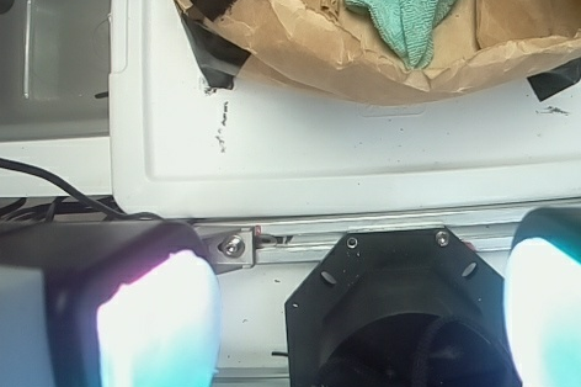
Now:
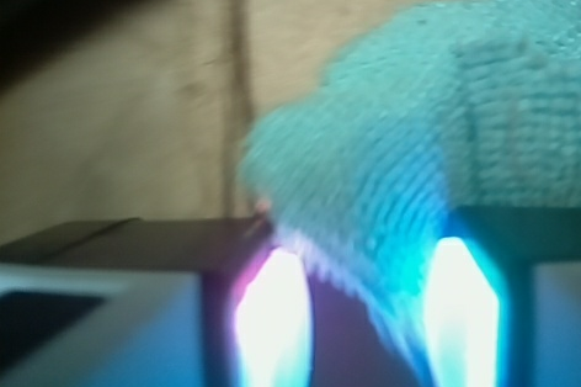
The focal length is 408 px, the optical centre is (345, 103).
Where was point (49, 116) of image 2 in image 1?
out of view
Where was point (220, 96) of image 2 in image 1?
out of view
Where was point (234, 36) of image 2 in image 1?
out of view
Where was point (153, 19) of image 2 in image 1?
out of view
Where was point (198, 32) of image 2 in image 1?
out of view
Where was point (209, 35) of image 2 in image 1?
out of view
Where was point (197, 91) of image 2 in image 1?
out of view
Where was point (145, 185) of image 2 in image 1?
out of view
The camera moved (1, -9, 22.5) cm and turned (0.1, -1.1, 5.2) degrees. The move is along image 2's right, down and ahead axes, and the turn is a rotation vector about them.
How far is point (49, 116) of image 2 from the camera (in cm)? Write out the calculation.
Same point in image 1: out of view, so can't triangulate
Depth ≈ 7.1 cm
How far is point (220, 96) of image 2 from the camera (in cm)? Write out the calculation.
Same point in image 1: out of view, so can't triangulate
Depth ≈ 6.9 cm
